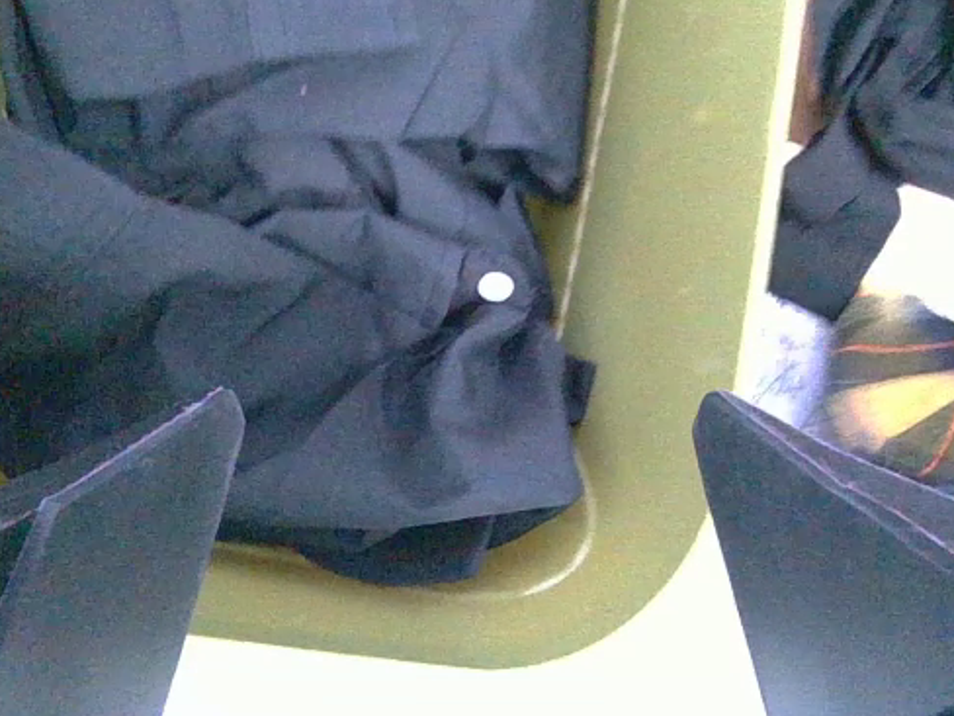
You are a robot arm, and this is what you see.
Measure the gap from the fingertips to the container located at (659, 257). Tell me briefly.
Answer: About 0.150 metres straight-line.
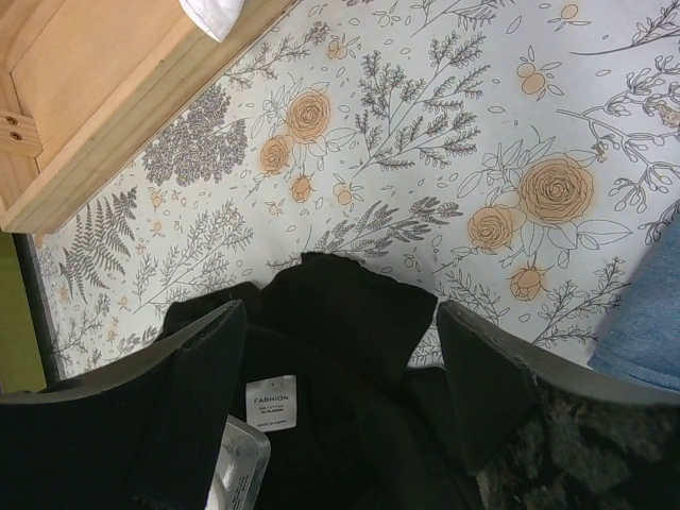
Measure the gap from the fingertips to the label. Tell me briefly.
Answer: About 0.142 metres straight-line.
